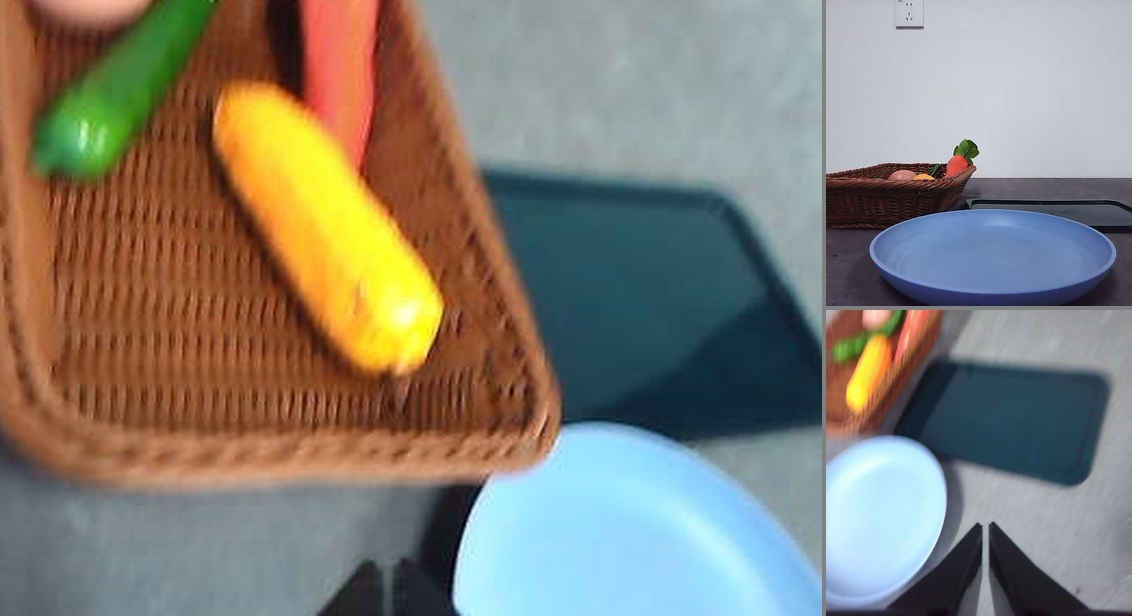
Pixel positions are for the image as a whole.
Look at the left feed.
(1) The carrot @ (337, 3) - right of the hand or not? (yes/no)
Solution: No.
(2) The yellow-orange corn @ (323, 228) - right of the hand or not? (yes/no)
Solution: No.
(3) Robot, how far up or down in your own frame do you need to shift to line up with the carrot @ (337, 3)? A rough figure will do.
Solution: Up: 6 cm.
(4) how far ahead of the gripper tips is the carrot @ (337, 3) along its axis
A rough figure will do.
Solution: ~35 cm.
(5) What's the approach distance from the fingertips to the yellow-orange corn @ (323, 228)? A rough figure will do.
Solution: ~26 cm.
